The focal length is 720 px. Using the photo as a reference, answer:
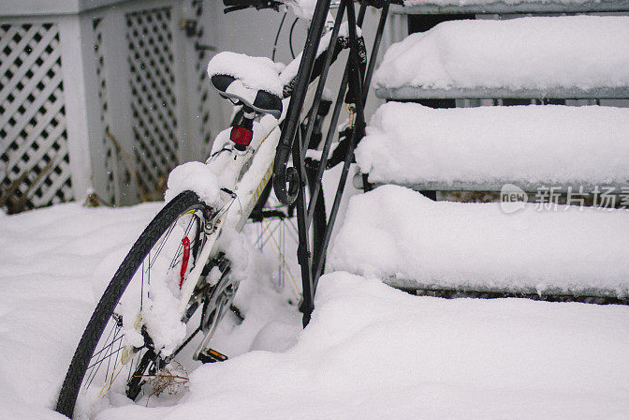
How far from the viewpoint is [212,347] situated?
2.57 metres

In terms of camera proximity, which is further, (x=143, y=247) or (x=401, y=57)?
(x=401, y=57)

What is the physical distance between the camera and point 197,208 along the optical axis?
81.7 inches

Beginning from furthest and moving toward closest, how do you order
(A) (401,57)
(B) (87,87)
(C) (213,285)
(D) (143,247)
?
1. (B) (87,87)
2. (A) (401,57)
3. (C) (213,285)
4. (D) (143,247)

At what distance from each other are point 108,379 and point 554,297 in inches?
60.8

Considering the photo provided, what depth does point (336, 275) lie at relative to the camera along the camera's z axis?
8.17 ft

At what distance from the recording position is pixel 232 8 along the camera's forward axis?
8.23 ft

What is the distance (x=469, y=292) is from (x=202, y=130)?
303 centimetres

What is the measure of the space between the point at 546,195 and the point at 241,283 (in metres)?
1.20

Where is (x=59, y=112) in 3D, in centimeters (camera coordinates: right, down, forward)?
(-151, -58, 428)

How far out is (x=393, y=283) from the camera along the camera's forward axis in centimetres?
244

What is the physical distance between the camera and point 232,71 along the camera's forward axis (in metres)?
2.15

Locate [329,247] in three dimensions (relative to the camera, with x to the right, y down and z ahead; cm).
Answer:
(6, 14, 280)

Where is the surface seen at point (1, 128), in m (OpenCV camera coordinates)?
(-1.84, -0.48, 4.26)

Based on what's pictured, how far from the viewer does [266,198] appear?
2.78 meters

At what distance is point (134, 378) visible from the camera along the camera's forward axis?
205cm

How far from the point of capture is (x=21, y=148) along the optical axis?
14.0ft

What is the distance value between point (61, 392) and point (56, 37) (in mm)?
2905

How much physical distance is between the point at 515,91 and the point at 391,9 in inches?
23.8

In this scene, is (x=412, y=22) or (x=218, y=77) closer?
(x=218, y=77)

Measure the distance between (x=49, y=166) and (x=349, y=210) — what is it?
231cm

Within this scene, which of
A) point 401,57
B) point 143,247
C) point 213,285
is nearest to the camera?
point 143,247
